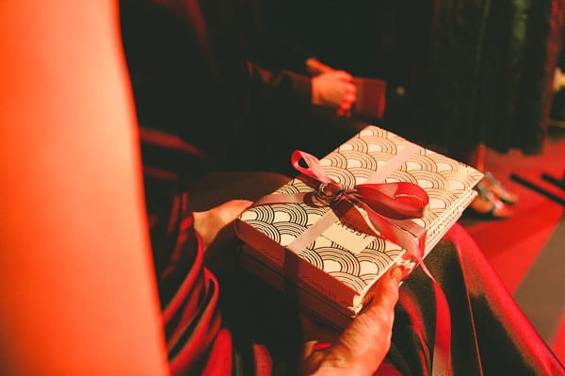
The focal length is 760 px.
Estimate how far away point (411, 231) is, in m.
0.69
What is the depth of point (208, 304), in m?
0.62
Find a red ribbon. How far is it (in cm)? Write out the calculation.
Position in the image: (376, 204)
Endpoints: (291, 158), (425, 230)
Size in pixels = sqrt((425 - 291)^2 + (230 - 158)^2) = 152 px
True size ≈ 14.0 cm
Depth = focal length * true size / size in pixels = 760 * 14.0 / 152 = 70.0 cm
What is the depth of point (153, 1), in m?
0.49
